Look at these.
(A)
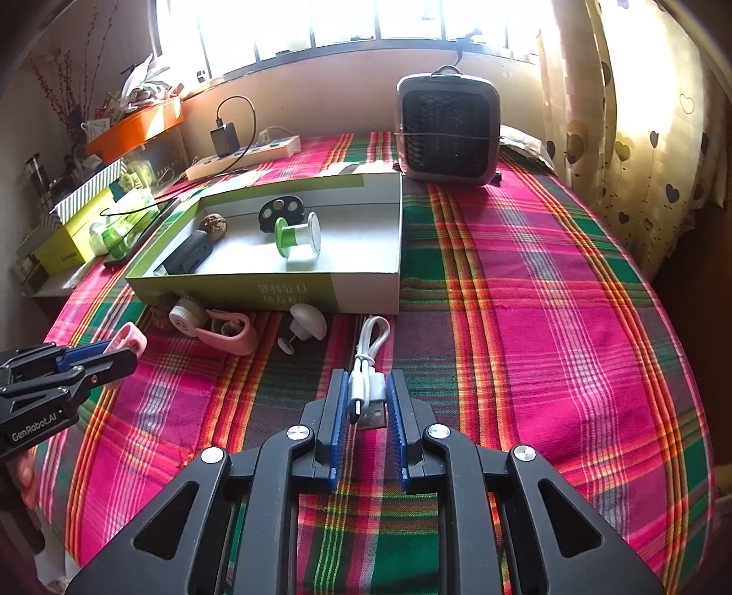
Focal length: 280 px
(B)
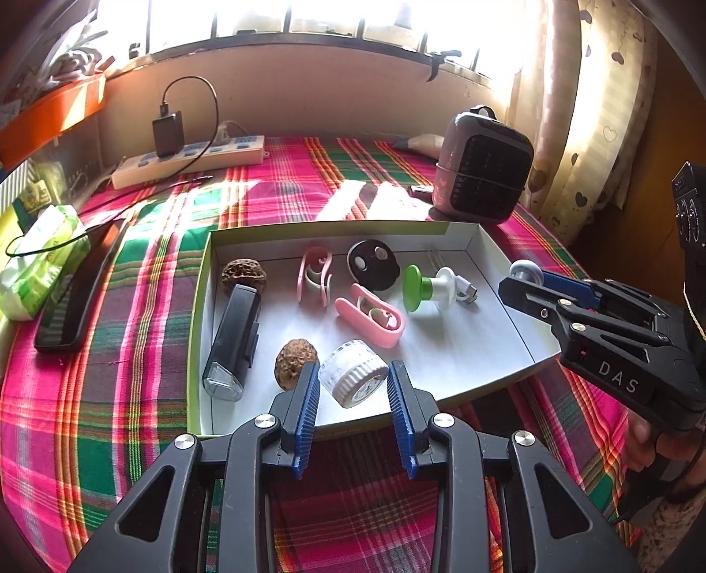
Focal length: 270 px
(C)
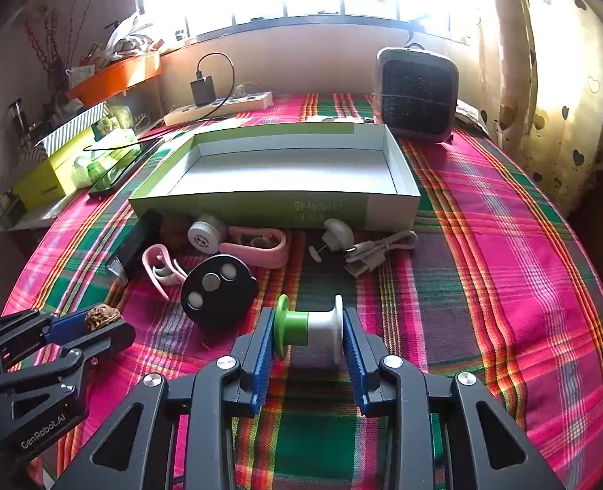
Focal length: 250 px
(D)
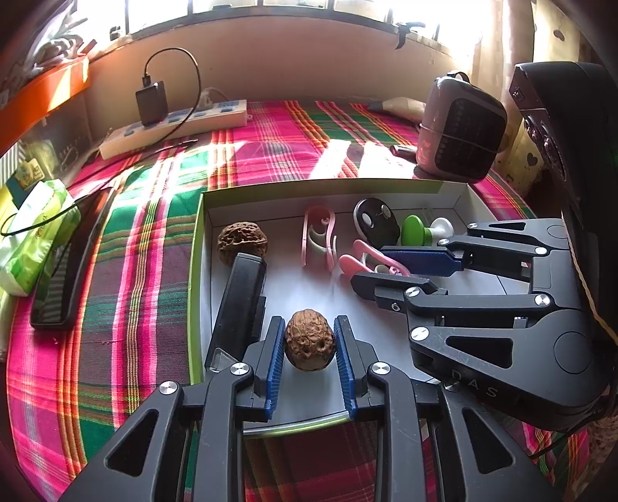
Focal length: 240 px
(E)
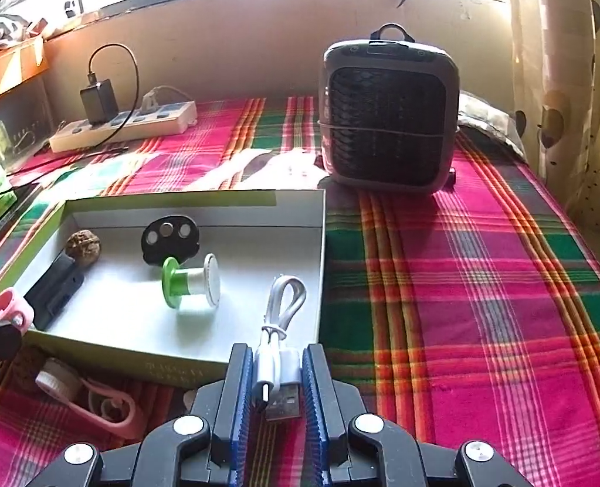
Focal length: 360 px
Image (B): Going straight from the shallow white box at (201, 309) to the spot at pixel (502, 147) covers 12.6 inches.
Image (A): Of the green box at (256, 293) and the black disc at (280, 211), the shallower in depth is the green box.
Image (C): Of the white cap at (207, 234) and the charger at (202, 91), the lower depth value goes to the white cap.
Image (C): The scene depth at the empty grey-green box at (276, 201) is 6.7 inches.
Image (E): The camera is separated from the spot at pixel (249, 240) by 10.8 inches.
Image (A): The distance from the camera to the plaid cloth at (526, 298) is 6.9 inches.
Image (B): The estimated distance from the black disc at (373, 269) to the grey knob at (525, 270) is 4.2 inches.
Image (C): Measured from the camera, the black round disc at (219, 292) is 5.3 inches away.
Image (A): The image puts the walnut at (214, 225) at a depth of 9.8 inches.
